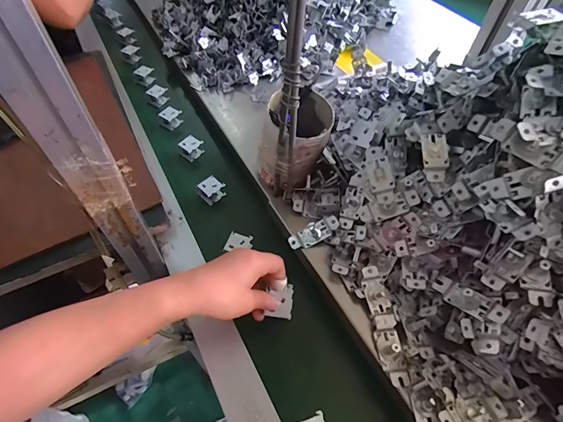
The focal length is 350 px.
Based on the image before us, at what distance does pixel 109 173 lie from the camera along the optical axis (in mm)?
291

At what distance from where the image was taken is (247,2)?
2.230 ft

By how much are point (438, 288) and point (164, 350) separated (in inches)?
31.18

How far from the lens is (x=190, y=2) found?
2.423 feet

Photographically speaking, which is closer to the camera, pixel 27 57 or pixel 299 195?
pixel 27 57

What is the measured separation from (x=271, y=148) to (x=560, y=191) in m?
0.286

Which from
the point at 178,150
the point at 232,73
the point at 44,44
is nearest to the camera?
the point at 44,44

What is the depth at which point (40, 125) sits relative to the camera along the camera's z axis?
235 mm

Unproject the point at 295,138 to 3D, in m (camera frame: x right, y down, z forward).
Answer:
(0.015, -0.082, 0.396)

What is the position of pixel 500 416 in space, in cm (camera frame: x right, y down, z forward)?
(19.4, 18.4, 33.6)

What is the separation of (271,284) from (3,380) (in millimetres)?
247

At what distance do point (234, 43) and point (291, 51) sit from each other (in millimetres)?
411

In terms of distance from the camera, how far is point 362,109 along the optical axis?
47.8 centimetres

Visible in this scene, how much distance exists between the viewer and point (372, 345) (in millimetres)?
376

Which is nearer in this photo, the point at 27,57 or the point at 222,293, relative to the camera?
the point at 27,57

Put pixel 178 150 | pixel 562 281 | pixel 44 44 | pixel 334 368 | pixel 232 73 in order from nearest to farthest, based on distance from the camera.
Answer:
pixel 44 44 → pixel 562 281 → pixel 334 368 → pixel 178 150 → pixel 232 73

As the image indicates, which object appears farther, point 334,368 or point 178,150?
point 178,150

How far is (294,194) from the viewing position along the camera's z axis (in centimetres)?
46.9

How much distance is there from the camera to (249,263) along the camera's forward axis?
34.5cm

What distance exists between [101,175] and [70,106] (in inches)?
2.83

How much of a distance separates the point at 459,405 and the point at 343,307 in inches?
5.25

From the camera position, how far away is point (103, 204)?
1.027 feet

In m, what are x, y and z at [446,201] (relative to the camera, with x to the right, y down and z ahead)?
(0.171, -0.010, 0.388)
